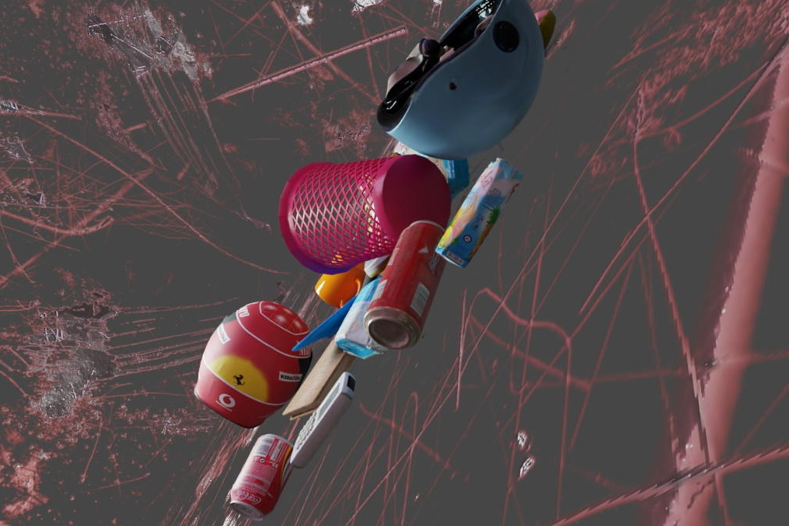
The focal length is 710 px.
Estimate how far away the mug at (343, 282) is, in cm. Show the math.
Edges: (315, 292), (365, 276)
Physical size ≈ 10.4 cm
Size in pixels = √((365 - 315)² + (292 - 276)²) = 52 px
Depth = focal length × physical size / size in pixels = 710 × 10.4 / 52 = 142.0 cm
